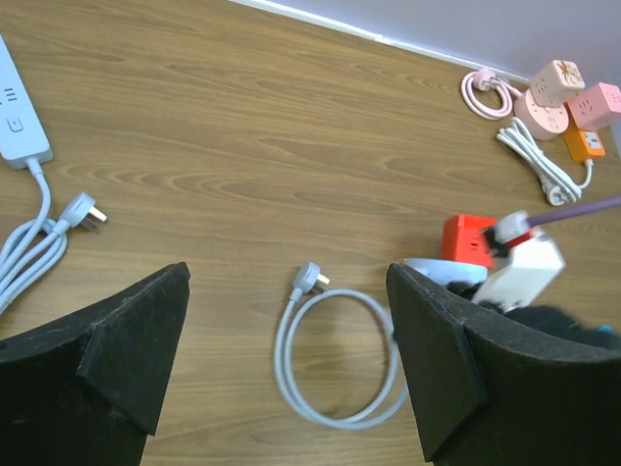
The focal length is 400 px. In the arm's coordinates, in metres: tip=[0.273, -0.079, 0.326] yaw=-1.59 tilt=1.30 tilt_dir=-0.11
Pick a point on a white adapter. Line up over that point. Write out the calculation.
White adapter: at (18, 134)
Where the gripper would land: (203, 351)
Gap right in the picture ≈ -0.210 m
Gap up in the picture ≈ 0.205 m
Picture right, in the arm's axes = (cos(yaw), sin(yaw)) = (cos(-1.59), sin(-1.59)) = (-0.019, -1.000)
Picture up, in the arm's axes = (-sin(yaw), cos(yaw)) = (1.000, -0.019)
Move = gap right × picture right + gap up × picture up = -0.210 × (-0.019, -1.000) + 0.205 × (1.000, -0.019) = (0.209, 0.206) m
New position = tip + move = (0.273, -0.079) + (0.209, 0.206) = (0.482, 0.127) m
Distance to move = √(0.209² + 0.206²) = 0.293 m
Lined up before moving (within 0.02 m)? 0.293 ≥ 0.02, so no
